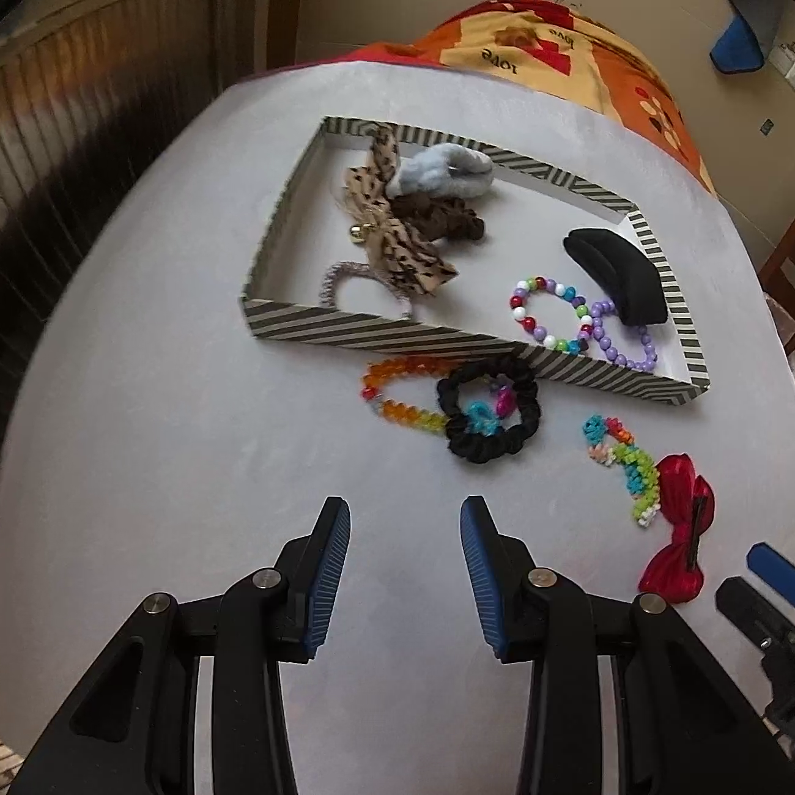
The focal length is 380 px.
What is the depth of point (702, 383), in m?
0.227
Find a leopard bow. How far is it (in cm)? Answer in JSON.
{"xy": [404, 258], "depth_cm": 21.7}
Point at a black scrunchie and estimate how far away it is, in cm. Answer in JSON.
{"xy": [479, 448], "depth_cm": 18.6}
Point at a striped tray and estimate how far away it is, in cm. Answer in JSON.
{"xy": [271, 318], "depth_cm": 18.4}
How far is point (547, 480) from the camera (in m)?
0.205
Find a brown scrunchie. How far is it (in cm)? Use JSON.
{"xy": [438, 219], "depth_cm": 23.5}
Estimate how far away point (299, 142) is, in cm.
27.8
